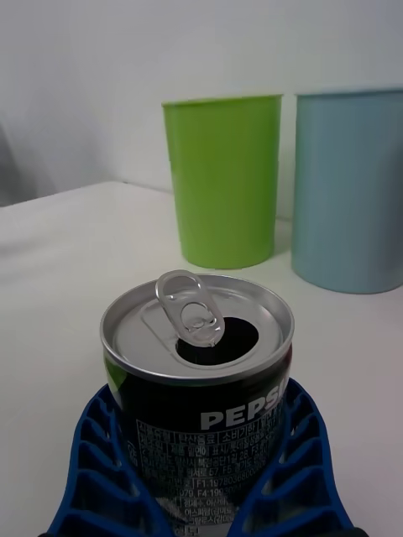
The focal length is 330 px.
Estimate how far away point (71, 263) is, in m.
0.534
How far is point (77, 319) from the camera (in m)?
0.395
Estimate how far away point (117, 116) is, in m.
0.918
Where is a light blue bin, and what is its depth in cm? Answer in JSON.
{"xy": [348, 205], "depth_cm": 35.2}
